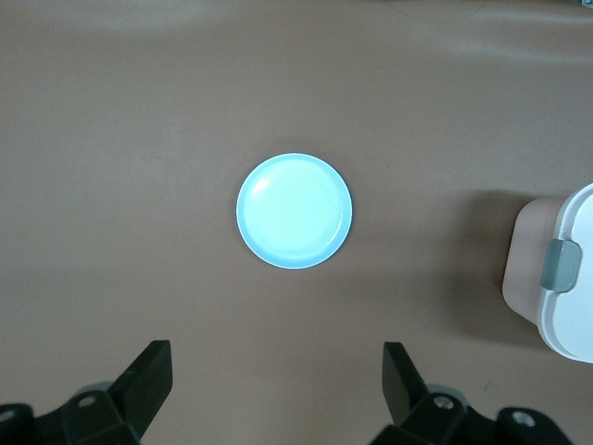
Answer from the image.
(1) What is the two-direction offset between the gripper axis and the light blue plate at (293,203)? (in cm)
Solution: 0.1 to the left / 6.2 up
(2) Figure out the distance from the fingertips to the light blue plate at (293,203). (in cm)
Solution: 43.7
